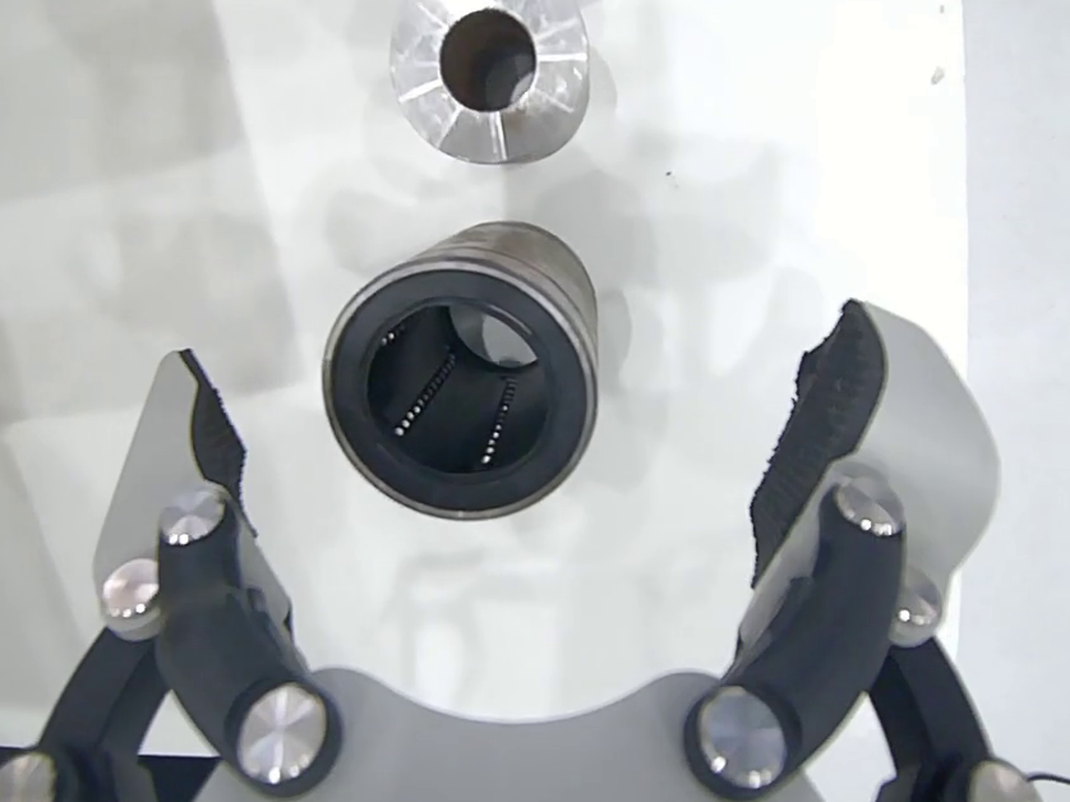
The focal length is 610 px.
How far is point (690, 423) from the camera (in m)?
0.178
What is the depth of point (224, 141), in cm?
17.4
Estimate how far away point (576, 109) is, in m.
0.115
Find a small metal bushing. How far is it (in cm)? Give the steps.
Location: (489, 44)
Edges: (390, 58), (587, 58)
Size in the image = 587 − 390 = 197 px
Actual size ≈ 3.8 cm
Distance = focal length × actual size / size in the image = 610 × 3.8 / 197 = 11.8 cm
